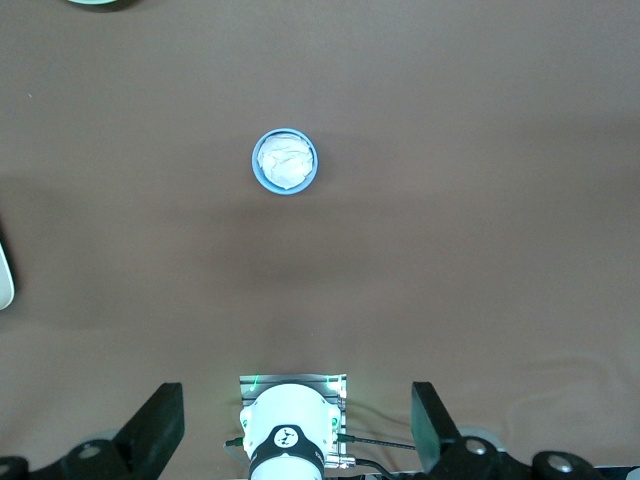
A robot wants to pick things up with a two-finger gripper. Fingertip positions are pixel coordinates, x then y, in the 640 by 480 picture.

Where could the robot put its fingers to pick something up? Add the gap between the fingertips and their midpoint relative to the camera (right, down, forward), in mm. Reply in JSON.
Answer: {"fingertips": [[249, 162], [318, 174]], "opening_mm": 90, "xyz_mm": [-50, -98, 500]}

